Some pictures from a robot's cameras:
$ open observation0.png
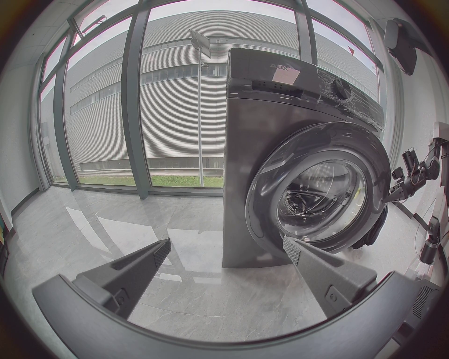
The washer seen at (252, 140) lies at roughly 269 mm from the camera.
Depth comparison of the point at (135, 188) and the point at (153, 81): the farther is the point at (135, 188).
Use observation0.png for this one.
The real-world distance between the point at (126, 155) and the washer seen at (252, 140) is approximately 1298 mm.
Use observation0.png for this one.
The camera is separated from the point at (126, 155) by 1015 mm.
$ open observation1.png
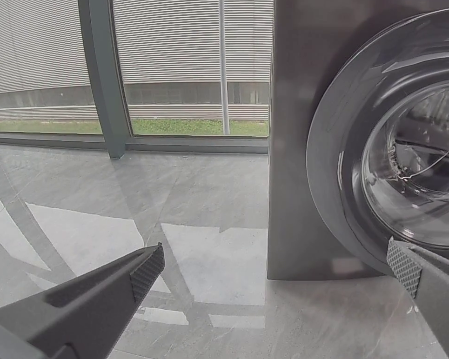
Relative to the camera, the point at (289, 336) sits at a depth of 548 mm.
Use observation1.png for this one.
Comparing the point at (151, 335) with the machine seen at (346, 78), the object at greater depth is the point at (151, 335).
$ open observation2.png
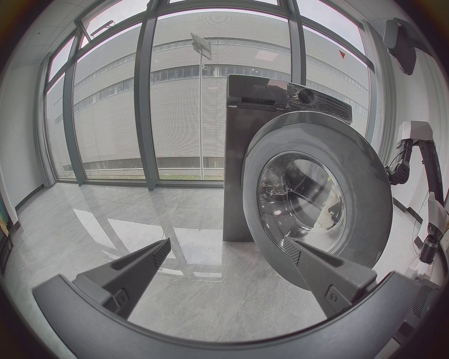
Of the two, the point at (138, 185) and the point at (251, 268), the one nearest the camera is the point at (251, 268).
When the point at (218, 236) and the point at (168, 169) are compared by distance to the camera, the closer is the point at (218, 236).
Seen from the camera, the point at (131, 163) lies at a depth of 1228 mm.
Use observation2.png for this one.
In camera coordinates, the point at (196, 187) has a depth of 1312 mm.
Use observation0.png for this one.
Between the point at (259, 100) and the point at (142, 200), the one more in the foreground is the point at (259, 100).
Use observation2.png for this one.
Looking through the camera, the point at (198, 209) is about 988 mm away.
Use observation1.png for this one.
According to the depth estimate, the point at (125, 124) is 1277 mm from the camera.
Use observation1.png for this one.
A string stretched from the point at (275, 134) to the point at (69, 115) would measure 1426 mm.
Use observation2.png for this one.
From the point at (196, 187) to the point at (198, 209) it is 373 mm.
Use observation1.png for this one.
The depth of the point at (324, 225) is 495 mm.
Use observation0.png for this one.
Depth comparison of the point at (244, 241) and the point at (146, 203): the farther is the point at (146, 203).
